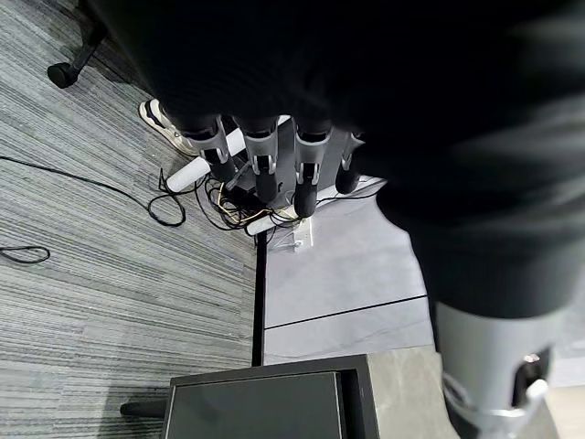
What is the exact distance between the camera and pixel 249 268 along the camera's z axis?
1.07m

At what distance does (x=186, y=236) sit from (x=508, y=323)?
0.93 meters

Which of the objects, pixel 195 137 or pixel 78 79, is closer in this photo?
pixel 195 137

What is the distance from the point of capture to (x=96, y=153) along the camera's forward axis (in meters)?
0.75

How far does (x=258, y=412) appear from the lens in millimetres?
384

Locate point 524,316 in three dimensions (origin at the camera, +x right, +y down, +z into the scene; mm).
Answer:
(61, 22, 76)

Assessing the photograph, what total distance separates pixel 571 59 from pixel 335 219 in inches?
38.12

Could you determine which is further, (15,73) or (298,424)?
(15,73)

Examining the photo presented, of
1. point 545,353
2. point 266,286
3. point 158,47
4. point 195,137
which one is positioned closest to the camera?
point 158,47

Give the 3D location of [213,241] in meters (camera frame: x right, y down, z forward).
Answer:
(-0.299, 0.019, 0.990)

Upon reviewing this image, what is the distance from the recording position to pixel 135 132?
2.831ft

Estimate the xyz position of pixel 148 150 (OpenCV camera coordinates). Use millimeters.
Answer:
(-469, -270, 884)

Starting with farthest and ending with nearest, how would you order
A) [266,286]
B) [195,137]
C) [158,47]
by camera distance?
1. [266,286]
2. [195,137]
3. [158,47]

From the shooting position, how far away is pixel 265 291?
1011 mm

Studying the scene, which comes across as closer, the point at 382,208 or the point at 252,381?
the point at 382,208

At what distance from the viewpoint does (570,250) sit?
0.211 feet

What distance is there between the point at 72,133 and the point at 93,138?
4.7 centimetres

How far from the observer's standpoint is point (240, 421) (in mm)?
393

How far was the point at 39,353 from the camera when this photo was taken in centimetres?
53.5

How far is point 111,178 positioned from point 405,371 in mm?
825

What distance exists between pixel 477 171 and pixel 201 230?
978 millimetres

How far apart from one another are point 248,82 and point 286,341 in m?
0.90

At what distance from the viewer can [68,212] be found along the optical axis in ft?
2.13
